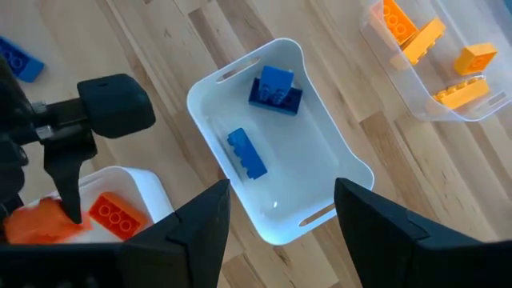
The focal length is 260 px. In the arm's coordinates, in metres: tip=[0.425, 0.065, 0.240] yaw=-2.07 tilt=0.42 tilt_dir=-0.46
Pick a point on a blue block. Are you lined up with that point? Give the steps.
Blue block: at (238, 141)
Spot straight below the gripper: (271, 168)
Gap right in the picture ~ -0.040 m
Gap up in the picture ~ 0.034 m
Picture right, in the arm's axes = (cos(yaw), sin(yaw)) = (cos(-2.07), sin(-2.07)) = (-0.479, -0.878)
Picture up, in the arm's axes = (-sin(yaw), cos(yaw)) = (0.878, -0.479)
Move = gap right * picture right + gap up * picture up = -0.040 * (-0.479, -0.878) + 0.034 * (0.878, -0.479) = (0.049, 0.019) m
New position = tip + move = (0.425, 0.065) + (0.049, 0.019) = (0.474, 0.084) m
Length of the move = sqrt(0.049**2 + 0.019**2) = 0.053 m
Lined up (within 0.02 m)? 0.053 >= 0.02, so no
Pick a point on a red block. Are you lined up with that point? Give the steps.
Red block: at (114, 213)
Spot straight below the gripper: (271, 168)
Gap right in the picture ~ -0.196 m
Gap up in the picture ~ -0.056 m
Picture right, in the arm's axes = (cos(yaw), sin(yaw)) = (cos(-2.07), sin(-2.07)) = (-0.479, -0.878)
Picture up, in the arm's axes = (-sin(yaw), cos(yaw)) = (0.878, -0.479)
Move = gap right * picture right + gap up * picture up = -0.196 * (-0.479, -0.878) + (-0.056) * (0.878, -0.479) = (0.045, 0.199) m
New position = tip + move = (0.425, 0.065) + (0.045, 0.199) = (0.470, 0.264) m
Length of the move = sqrt(0.045**2 + 0.199**2) = 0.204 m
Lined up (within 0.02 m)? 0.204 >= 0.02, so no
